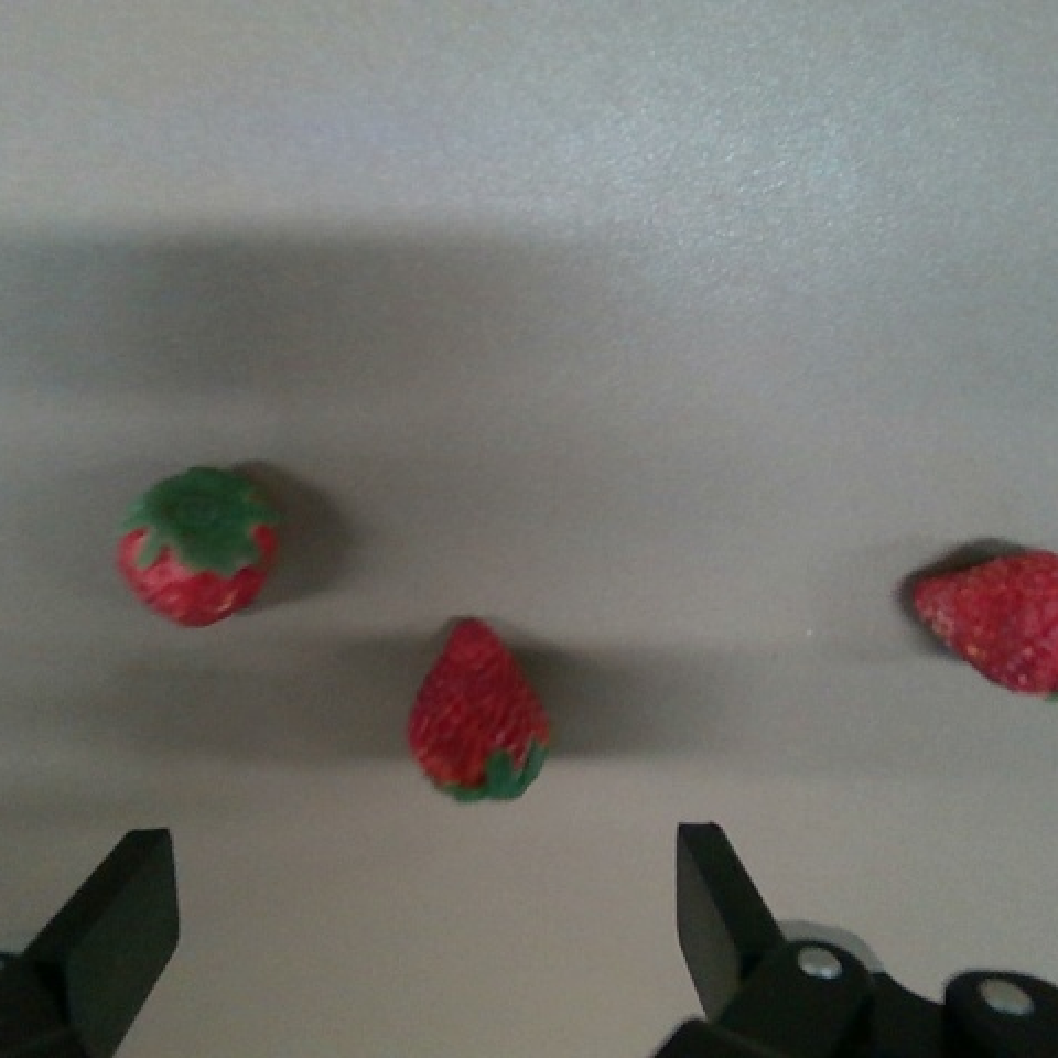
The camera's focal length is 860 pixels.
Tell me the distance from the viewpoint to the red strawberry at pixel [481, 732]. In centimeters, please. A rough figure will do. ~18 centimeters
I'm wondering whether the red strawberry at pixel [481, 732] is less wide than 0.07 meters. yes
